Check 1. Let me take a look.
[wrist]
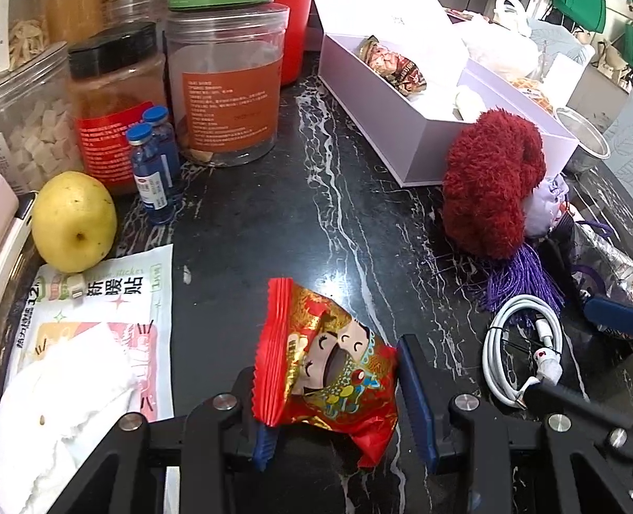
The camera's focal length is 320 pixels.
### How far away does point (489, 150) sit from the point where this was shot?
Its depth is about 157 mm.

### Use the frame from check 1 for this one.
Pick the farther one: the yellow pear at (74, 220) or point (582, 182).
The more distant is point (582, 182).

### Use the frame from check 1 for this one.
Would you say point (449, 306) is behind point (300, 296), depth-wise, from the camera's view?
yep

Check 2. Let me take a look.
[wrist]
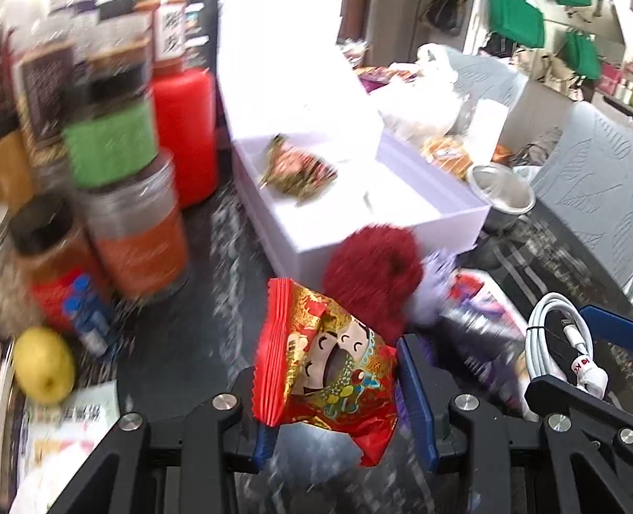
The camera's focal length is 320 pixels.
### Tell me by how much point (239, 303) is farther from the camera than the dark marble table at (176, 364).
It's 49 mm deeper.

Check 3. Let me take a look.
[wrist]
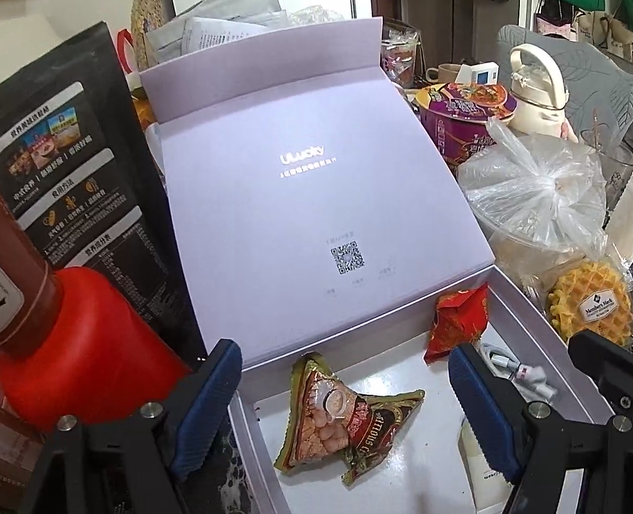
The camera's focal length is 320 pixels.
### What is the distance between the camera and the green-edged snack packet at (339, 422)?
172 mm from the camera.

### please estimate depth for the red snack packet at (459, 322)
Maybe 206 mm.

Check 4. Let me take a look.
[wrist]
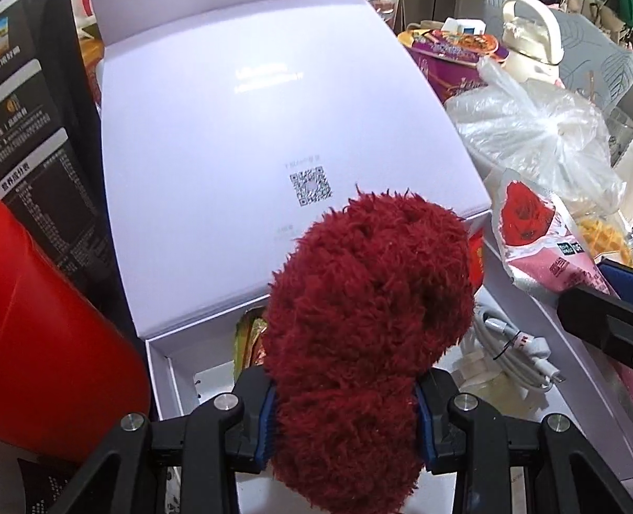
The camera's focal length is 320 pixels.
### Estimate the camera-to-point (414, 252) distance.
73 mm or so.

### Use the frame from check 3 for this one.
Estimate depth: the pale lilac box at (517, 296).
About 207 mm.

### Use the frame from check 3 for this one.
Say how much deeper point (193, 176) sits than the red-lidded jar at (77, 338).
Looks like 119 mm.

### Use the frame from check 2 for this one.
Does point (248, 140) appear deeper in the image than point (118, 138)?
yep

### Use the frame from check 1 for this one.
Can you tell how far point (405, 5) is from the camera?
The depth is 350 mm.

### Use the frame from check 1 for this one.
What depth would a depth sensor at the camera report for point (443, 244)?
197 mm or so.

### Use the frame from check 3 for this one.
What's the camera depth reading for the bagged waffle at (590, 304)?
190 mm.

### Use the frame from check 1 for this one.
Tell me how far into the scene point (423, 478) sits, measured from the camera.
It's 111 mm away.

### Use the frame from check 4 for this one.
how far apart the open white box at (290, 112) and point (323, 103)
Best guess: 22 mm.

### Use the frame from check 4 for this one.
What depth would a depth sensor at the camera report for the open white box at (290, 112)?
Estimated at 175 mm.

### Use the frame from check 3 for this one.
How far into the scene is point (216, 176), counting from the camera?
That's 235 mm.

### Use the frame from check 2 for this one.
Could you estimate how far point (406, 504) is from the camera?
Estimated at 151 mm.

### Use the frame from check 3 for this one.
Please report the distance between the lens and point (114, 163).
Estimated at 181 mm.

